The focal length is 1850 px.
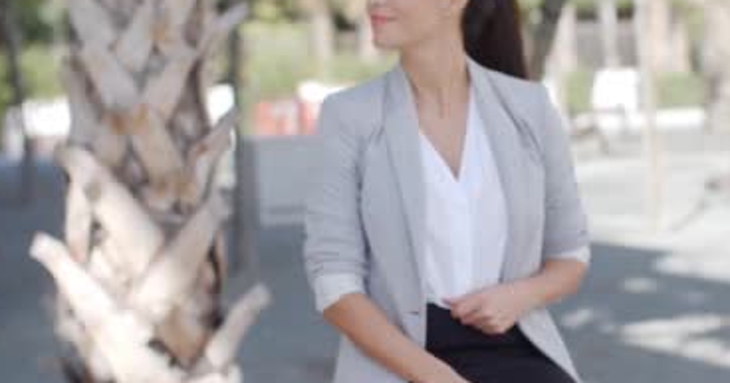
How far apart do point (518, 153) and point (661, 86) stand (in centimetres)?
3509

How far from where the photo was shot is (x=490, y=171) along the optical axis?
342 centimetres

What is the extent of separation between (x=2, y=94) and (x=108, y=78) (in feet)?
91.1

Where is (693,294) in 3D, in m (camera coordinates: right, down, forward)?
(1.74, 0.55, 9.76)

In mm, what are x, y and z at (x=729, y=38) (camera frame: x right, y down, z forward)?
(5285, -2219, 26679)

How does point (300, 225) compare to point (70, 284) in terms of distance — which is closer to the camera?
point (70, 284)

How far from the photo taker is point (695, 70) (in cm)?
4402

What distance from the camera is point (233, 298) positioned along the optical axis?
421 inches

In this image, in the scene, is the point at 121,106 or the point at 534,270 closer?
the point at 534,270

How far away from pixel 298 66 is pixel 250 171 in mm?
22929

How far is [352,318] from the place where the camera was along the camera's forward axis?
3320mm

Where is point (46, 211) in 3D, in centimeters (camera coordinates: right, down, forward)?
(-303, 19, 1767)

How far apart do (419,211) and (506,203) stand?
0.57 ft

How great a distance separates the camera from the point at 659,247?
1234cm

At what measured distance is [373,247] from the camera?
133 inches

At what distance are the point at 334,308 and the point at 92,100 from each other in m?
1.78

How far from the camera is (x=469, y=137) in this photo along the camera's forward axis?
346 centimetres

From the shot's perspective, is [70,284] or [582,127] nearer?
[70,284]

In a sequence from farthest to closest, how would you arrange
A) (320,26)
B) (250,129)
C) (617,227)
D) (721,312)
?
1. (320,26)
2. (250,129)
3. (617,227)
4. (721,312)

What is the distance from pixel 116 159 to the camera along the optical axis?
4.91m

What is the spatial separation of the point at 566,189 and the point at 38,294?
7.96m

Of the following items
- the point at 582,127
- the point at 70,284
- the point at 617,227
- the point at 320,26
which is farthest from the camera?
the point at 320,26

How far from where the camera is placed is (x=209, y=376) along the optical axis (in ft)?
16.0
